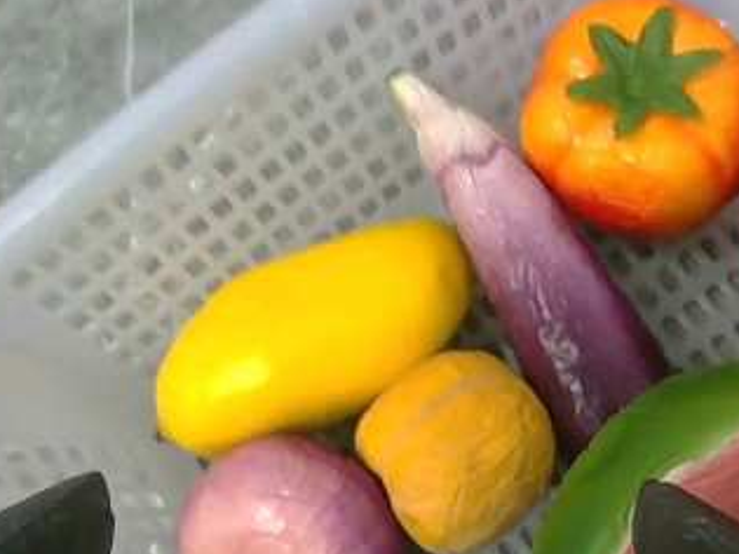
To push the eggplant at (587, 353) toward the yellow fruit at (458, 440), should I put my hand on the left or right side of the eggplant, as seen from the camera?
right
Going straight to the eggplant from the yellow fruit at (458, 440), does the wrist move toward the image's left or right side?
right
